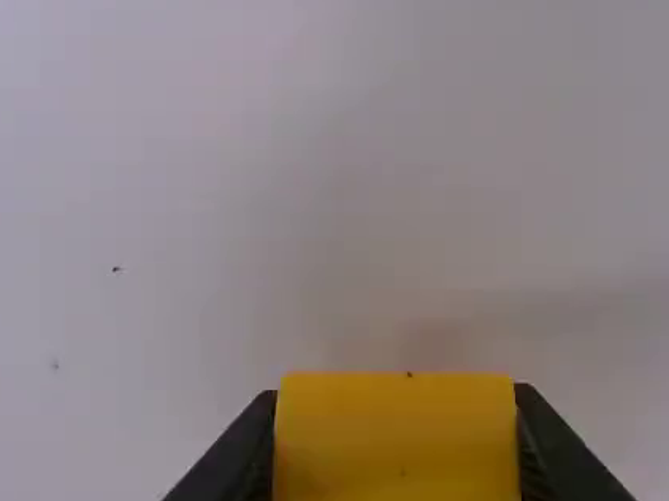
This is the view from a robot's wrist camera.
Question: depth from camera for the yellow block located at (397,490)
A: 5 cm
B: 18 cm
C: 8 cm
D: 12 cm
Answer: C

